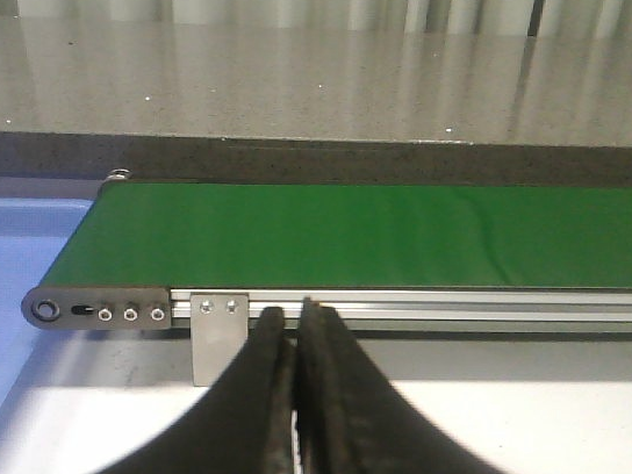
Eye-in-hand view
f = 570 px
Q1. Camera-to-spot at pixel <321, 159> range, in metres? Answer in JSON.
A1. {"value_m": 0.506}

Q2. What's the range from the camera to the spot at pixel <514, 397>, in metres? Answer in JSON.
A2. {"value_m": 0.364}

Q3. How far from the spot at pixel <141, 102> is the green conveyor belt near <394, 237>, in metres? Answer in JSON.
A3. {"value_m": 0.323}

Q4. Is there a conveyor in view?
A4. Yes, a conveyor runs across the photo.

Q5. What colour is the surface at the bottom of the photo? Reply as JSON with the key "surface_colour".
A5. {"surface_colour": "white"}

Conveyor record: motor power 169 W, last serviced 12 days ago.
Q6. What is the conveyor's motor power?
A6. The conveyor's motor power is 169 W.

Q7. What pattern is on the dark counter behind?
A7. Fine speckles, like granite.

